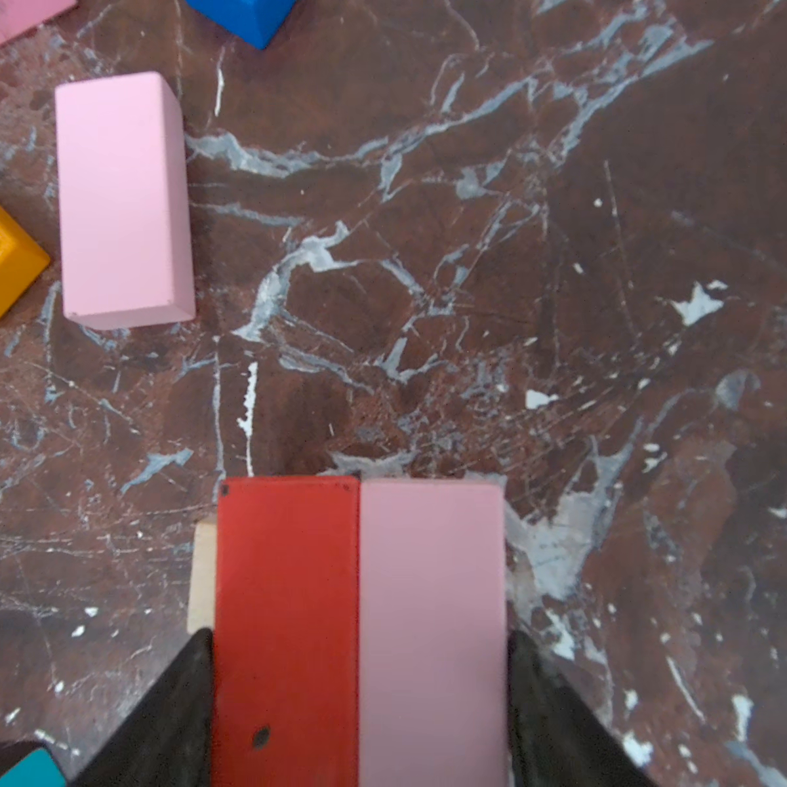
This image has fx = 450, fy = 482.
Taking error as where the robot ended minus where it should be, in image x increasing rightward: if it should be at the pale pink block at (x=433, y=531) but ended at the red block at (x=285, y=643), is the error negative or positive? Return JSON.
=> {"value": "negative"}
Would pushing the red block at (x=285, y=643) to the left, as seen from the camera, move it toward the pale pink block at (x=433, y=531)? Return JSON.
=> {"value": "no"}
